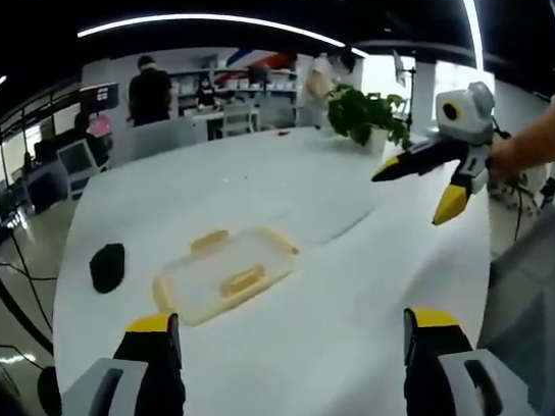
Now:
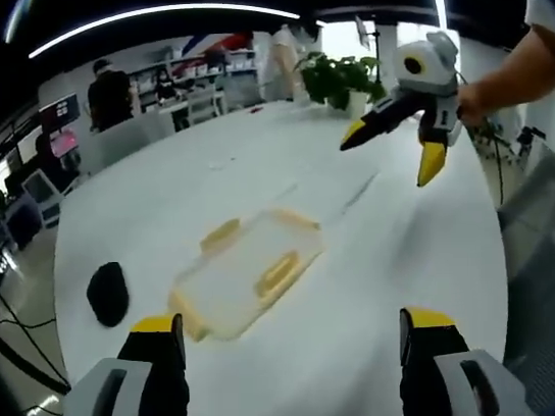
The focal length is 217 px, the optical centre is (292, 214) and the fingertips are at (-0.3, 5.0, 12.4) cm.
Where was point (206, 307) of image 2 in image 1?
[179, 295]
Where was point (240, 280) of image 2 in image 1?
[211, 280]
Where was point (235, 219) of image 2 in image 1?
[224, 230]
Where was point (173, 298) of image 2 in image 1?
[157, 282]
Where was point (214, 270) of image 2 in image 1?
[196, 268]
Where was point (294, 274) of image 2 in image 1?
[260, 286]
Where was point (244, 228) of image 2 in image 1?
[231, 239]
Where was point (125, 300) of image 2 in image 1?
[121, 274]
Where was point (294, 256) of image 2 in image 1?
[261, 270]
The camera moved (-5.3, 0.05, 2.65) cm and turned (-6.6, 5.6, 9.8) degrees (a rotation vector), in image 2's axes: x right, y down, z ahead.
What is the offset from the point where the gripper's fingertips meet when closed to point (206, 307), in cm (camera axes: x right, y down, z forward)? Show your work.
In image 1: (179, 295)
Lens distortion: too large to triangulate
Depth ≈ 20.0 cm
Right of the camera ≈ -9.1 cm
Down from the camera ≈ 9.8 cm
Offset = (right, down, depth) - fingertips = (-9.1, 9.8, 20.0) - (-0.3, 5.0, 12.4) = (-8.8, 4.8, 7.6) cm
Between the fingers? no
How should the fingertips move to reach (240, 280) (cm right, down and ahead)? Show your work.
In image 1: (211, 280)
Lens distortion: too large to triangulate
Depth ≈ 22.8 cm
Right of the camera ≈ -5.8 cm
Down from the camera ≈ 7.4 cm
Offset = (right, down, depth) - fingertips = (-5.8, 7.4, 22.8) - (-0.3, 5.0, 12.4) = (-5.5, 2.4, 10.4) cm
Between the fingers? no
